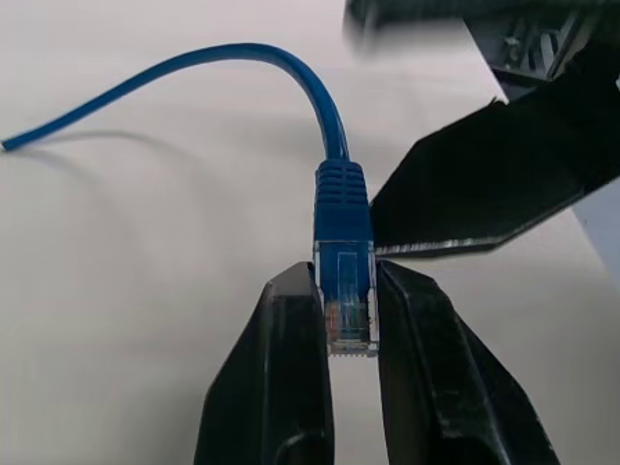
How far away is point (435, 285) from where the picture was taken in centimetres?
8.8

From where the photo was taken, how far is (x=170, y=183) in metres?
0.221

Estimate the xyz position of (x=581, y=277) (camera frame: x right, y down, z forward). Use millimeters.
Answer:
(104, 17, 210)

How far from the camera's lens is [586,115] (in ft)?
0.399

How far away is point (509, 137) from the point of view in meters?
0.123

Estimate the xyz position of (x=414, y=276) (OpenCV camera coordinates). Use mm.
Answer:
(17, 7, 92)

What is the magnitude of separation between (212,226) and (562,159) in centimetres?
12.6

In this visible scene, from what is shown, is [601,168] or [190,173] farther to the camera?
[190,173]

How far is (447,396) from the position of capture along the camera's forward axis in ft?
0.212

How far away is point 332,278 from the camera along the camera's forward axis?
3.77 inches

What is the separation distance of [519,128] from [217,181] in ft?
0.432

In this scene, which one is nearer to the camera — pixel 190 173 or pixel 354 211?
pixel 354 211

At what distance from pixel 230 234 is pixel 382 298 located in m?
0.119

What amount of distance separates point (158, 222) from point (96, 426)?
0.084m

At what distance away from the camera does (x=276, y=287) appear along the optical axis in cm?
8.7

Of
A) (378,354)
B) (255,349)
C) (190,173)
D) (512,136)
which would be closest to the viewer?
(255,349)

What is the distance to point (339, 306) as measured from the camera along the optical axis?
93 millimetres

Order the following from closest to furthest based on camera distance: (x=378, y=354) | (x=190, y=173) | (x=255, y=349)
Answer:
1. (x=255, y=349)
2. (x=378, y=354)
3. (x=190, y=173)

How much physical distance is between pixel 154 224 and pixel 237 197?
35 mm

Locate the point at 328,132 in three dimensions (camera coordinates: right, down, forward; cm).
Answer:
(0.4, -2.4, 13.4)

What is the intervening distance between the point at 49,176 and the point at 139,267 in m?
0.065

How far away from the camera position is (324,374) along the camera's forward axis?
0.067 meters

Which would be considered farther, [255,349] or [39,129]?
[39,129]
